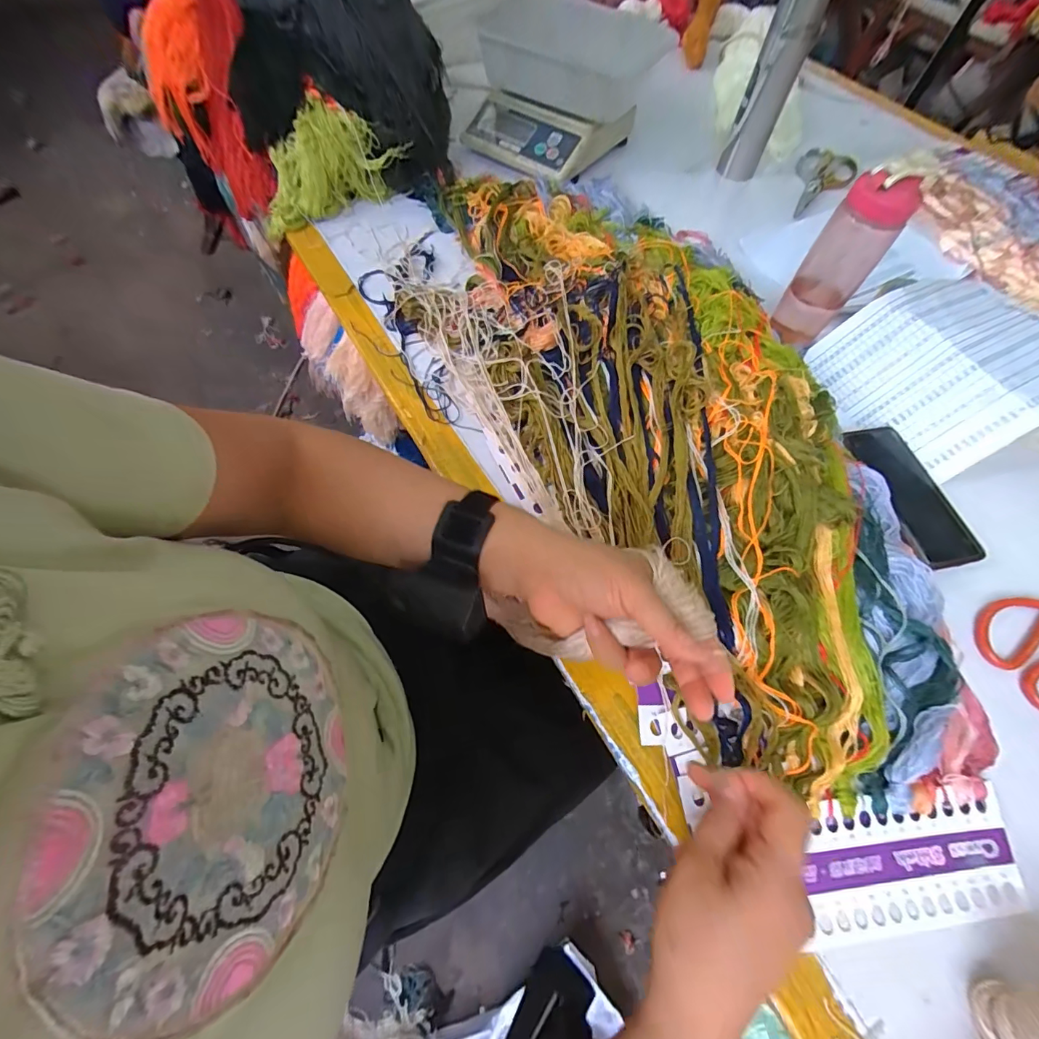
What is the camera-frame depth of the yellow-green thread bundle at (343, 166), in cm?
63.6
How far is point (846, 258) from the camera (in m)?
0.492
